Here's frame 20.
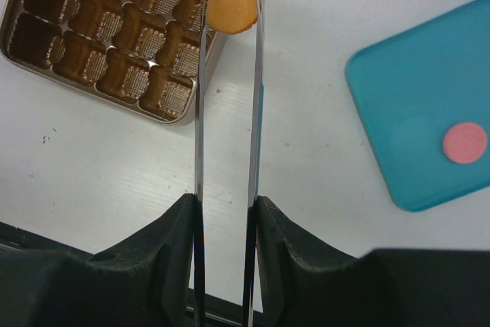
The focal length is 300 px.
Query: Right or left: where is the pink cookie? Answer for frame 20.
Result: right
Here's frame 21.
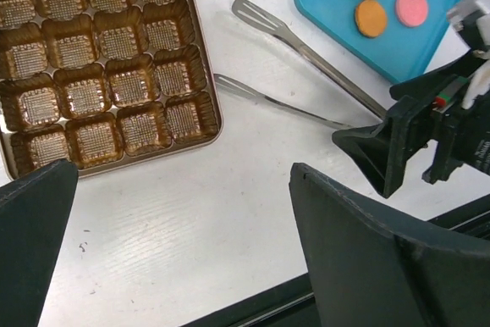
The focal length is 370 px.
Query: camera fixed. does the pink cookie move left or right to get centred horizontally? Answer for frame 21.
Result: left
